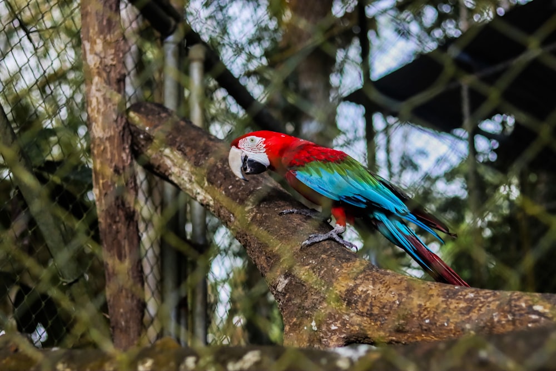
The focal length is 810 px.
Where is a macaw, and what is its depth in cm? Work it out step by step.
Pixel: (343, 193)
Edges: (239, 137), (468, 285)
Apparent size = sqrt((468 - 239)^2 + (285 - 137)^2) = 273 px
Real size: about 66.0 cm
Depth = focal length * real size / apparent size = 810 * 66.0 / 273 = 195.8 cm
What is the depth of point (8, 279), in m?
2.014
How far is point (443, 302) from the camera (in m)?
1.475
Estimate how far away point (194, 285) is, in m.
2.135
